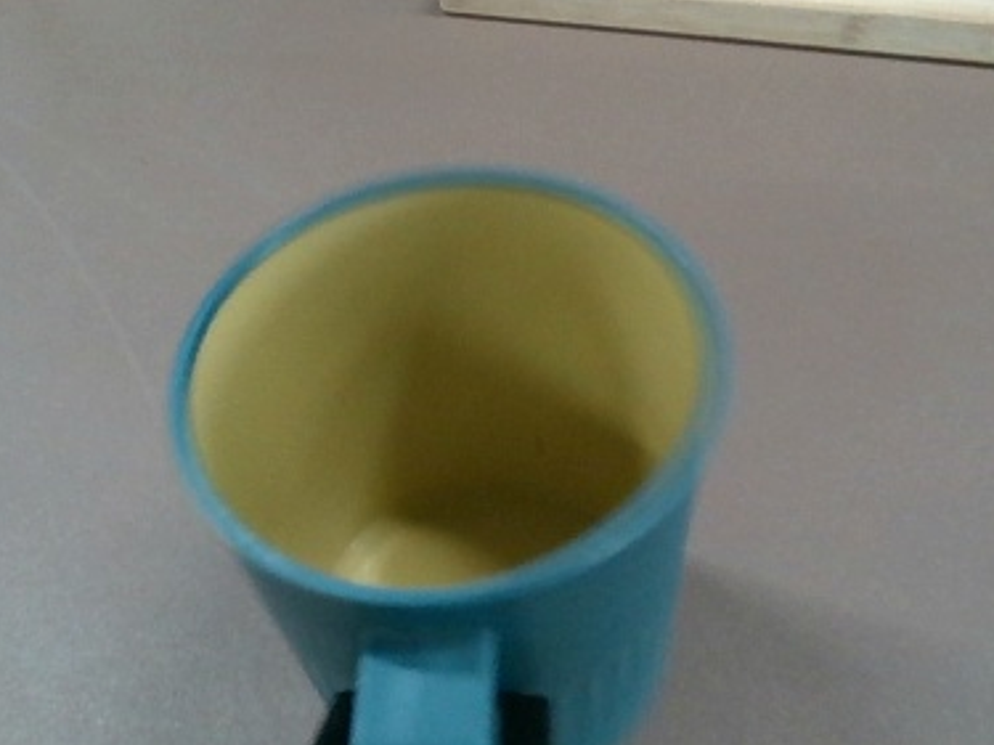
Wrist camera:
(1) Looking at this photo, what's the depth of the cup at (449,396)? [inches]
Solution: ~8.4 in.
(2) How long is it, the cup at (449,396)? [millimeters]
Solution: ~112 mm.
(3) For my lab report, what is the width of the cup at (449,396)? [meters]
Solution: ~0.071 m.
